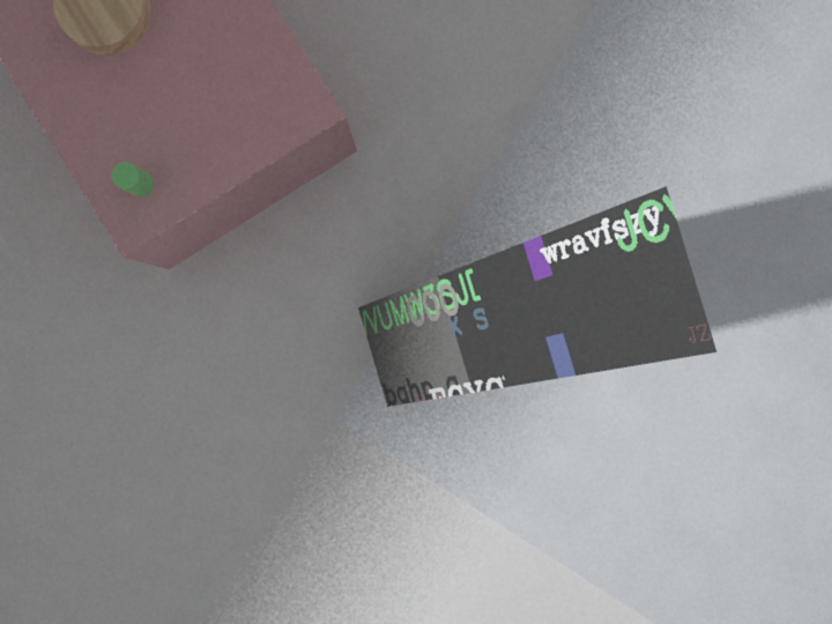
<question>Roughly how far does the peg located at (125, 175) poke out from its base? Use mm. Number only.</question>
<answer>17</answer>
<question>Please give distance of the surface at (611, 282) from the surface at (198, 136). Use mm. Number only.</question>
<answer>158</answer>
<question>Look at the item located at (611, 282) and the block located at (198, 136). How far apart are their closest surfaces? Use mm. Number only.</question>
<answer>56</answer>
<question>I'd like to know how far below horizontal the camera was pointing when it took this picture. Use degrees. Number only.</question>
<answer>89</answer>
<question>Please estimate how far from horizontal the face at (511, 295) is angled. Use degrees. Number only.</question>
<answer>58</answer>
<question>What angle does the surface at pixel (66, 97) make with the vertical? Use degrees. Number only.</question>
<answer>90</answer>
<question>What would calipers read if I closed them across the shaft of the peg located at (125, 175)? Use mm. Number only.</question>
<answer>9</answer>
